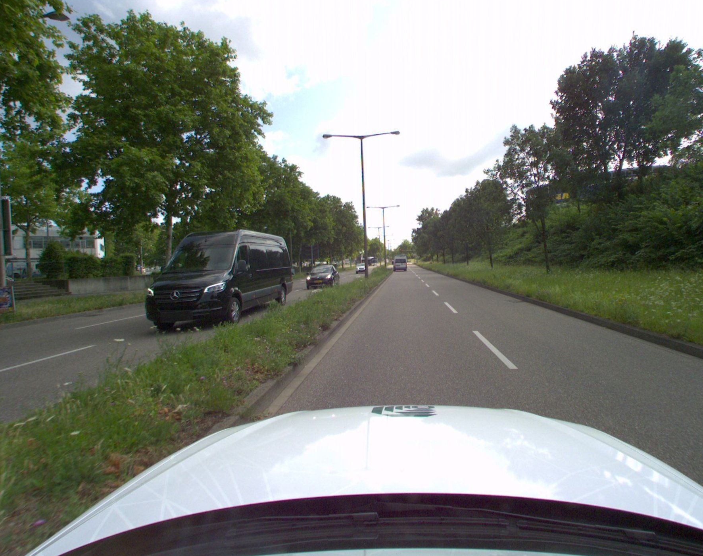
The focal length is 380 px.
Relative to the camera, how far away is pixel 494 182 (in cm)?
2463

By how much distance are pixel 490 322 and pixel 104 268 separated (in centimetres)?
3293

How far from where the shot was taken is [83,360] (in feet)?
24.3

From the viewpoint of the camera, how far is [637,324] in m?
7.20

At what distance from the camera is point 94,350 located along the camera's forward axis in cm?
832

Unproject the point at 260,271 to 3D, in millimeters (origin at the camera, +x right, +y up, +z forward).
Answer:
(-2715, 210, 12335)

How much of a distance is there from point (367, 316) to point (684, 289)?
918 cm

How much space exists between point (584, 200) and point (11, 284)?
38182 millimetres

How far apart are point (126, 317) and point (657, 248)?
2117cm

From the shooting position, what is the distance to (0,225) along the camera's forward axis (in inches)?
1551

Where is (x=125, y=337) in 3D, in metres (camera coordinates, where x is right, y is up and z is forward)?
(-5.25, -1.36, 9.93)

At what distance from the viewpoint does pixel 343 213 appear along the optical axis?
75940 mm

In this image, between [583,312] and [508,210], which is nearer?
[583,312]

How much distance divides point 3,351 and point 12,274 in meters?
26.1

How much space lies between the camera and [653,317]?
709cm

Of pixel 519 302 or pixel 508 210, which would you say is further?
pixel 508 210

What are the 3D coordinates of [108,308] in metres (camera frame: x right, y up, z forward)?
(-10.24, -1.23, 18.07)

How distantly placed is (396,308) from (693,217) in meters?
12.6

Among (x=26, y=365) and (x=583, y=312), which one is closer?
(x=26, y=365)

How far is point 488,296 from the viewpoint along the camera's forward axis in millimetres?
15645

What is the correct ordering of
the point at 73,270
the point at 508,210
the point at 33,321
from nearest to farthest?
the point at 33,321 < the point at 508,210 < the point at 73,270

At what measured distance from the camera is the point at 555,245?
31216mm

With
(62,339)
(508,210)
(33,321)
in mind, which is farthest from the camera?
(508,210)
